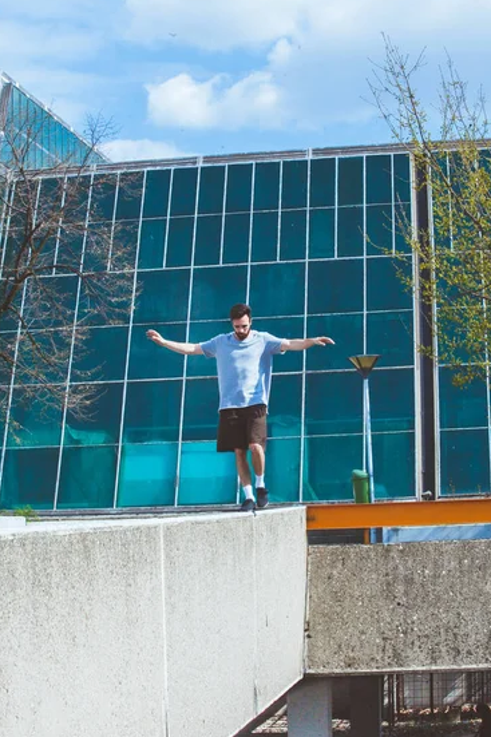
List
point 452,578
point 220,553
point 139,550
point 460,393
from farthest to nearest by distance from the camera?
point 460,393, point 452,578, point 220,553, point 139,550

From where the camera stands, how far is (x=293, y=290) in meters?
27.9

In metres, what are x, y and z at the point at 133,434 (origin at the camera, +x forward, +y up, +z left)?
(27.27, -1.43, 2.45)

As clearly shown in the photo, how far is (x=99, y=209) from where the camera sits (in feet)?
99.2

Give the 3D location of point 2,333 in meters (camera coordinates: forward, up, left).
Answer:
(28.99, 0.80, 5.63)

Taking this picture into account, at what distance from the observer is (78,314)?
28820 millimetres

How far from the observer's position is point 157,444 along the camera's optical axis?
88.8 ft

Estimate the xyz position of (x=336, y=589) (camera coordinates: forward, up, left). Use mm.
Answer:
(11181, -1970, -812)

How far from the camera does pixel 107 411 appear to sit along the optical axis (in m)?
27.6

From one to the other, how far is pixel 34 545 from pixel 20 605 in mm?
212

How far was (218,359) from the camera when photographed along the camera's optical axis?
9586 mm

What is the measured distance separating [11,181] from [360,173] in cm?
868

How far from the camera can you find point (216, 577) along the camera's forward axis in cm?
698

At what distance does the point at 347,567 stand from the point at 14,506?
56.6 feet

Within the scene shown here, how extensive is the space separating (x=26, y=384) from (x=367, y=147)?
9.68 metres

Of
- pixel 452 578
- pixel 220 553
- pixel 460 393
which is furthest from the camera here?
pixel 460 393

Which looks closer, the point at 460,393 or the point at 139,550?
the point at 139,550

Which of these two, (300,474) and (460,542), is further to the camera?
(300,474)

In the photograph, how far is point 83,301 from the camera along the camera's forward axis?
1142 inches

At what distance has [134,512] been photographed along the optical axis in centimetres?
2644

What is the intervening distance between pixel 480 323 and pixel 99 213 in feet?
49.2

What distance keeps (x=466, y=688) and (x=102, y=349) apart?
1103cm

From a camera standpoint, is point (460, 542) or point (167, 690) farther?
point (460, 542)
